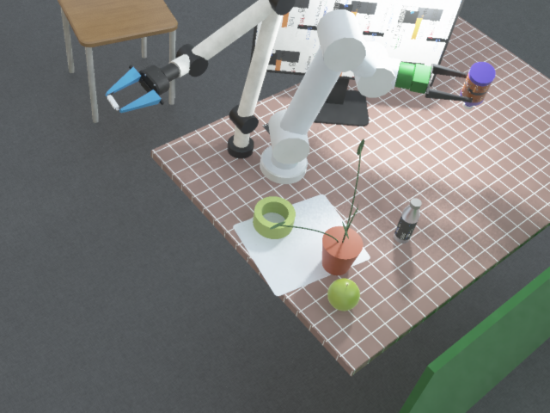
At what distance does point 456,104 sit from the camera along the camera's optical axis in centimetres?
239.4

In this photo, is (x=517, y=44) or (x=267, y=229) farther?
(x=517, y=44)

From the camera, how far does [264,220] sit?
1896mm

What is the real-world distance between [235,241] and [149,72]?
50.2 cm

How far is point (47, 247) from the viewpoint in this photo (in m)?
2.79

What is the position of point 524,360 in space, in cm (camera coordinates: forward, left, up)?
(271.7, -97.4, -59.8)

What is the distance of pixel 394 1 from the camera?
199.6cm

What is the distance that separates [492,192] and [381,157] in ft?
1.17

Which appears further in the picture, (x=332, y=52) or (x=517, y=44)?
(x=517, y=44)

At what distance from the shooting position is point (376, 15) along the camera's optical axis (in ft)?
6.67

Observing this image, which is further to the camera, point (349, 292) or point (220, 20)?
point (220, 20)

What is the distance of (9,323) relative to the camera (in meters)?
2.55

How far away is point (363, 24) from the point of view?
2.06 metres

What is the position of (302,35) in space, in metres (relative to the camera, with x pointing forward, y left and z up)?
(2.083, -0.081, 0.510)

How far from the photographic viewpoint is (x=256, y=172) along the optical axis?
2.08 meters

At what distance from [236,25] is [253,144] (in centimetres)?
42.6

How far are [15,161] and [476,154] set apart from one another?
1.97 metres

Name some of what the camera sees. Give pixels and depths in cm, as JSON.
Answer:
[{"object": "bottle", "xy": [478, 83], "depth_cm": 185.4}]
